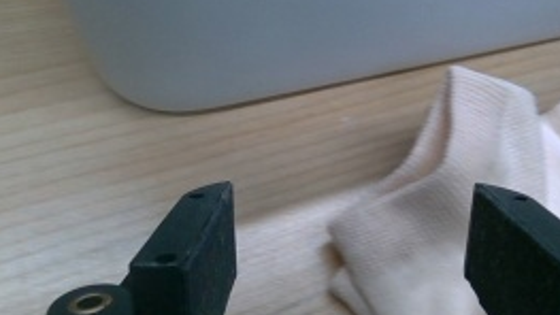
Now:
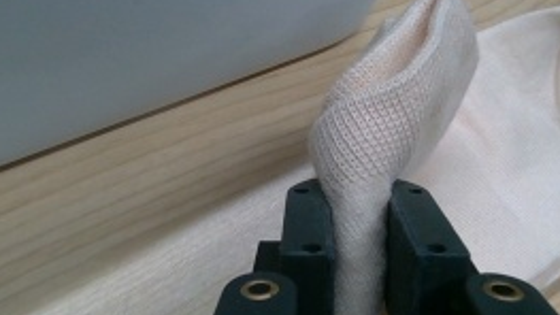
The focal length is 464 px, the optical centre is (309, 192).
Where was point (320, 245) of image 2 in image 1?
on the gripper
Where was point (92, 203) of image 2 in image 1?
[537, 88]
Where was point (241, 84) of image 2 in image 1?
out of view
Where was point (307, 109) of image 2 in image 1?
out of view
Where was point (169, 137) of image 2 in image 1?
out of view
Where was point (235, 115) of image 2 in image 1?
out of view
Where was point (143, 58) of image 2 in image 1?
out of view
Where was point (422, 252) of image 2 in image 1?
on the gripper
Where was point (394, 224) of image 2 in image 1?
on the gripper
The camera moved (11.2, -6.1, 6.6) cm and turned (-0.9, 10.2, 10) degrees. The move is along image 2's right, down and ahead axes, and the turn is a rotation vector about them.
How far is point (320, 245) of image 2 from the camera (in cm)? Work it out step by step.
Match in image 1: it moves with the camera, so can't triangulate
Depth by eye ≈ 8.1 cm
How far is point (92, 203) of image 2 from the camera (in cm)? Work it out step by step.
Match in image 1: (537, 88)
Lens distortion: small
Without the rotation = (537, 88) rotated by (0.9, -10.2, -10) degrees = (423, 58)
Parallax in x = 423 − 92 = 331 px
Pixels from centre = 423 − 309 = 114 px
Depth = (focal length × move right − pixels from centre × move ahead) ÷ parallax = (464 × 11.2 − 114 × 6.6) ÷ 331 = (5196.8 − 752.4) ÷ 331 = 4444.4 ÷ 331 = 13.4 cm
